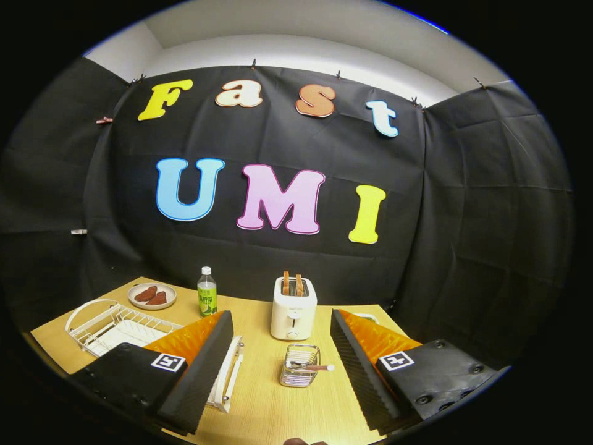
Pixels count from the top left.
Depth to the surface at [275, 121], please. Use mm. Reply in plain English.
Estimated at 812 mm.

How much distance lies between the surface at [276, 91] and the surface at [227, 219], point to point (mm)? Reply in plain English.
I get 769 mm.

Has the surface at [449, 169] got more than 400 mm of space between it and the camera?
Yes

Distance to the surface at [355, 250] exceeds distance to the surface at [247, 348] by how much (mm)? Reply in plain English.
469 mm more distance.

